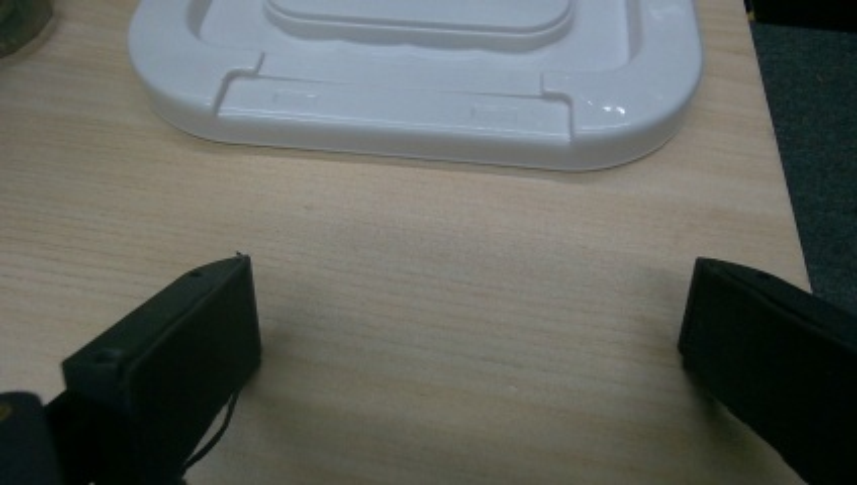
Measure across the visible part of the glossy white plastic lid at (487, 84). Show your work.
Physical size ≈ 14.9 cm
Endpoints: (144, 84), (696, 84)
Size in pixels = 696 − 144 = 552 px
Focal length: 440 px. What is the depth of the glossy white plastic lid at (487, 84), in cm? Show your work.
Depth = focal length × physical size / size in pixels = 440 × 14.9 / 552 = 11.9 cm
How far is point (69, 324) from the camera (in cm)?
10.1
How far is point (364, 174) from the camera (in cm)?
12.0
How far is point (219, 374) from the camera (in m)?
0.069
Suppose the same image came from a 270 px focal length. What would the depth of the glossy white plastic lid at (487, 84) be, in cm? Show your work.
Depth = focal length × physical size / size in pixels = 270 × 14.9 / 552 = 7.3 cm
